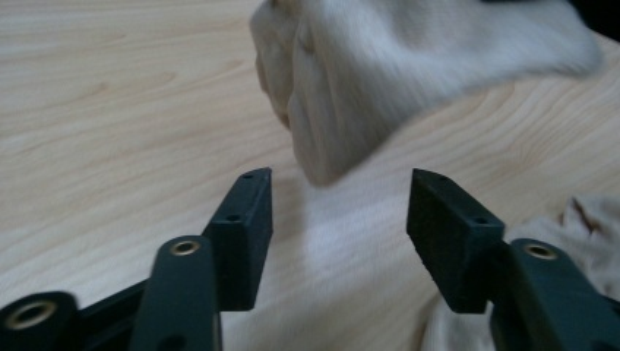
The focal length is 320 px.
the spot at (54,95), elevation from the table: 0.000m
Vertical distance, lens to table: 0.131m
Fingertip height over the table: 0.043m
